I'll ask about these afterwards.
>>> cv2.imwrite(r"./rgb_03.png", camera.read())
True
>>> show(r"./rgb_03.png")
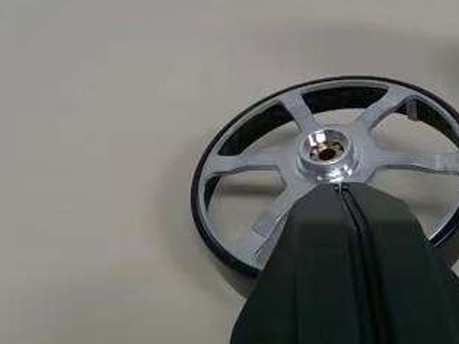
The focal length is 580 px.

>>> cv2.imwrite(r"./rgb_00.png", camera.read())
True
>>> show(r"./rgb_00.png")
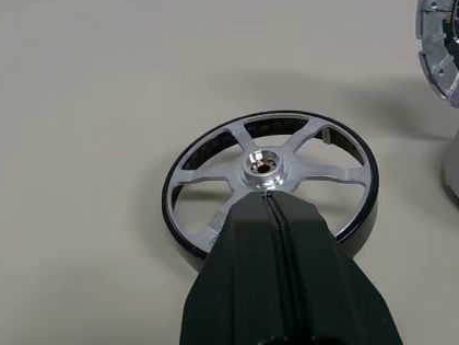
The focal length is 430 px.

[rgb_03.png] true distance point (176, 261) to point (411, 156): 7.3 centimeters
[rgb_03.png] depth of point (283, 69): 26.0 centimeters
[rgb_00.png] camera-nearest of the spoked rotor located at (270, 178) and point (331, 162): the spoked rotor located at (270, 178)
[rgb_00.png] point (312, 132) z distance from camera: 17.6 centimeters
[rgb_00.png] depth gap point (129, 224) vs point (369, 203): 2.8 centimeters
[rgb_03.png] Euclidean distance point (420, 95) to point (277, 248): 10.8 centimeters
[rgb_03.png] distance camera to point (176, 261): 16.9 centimeters
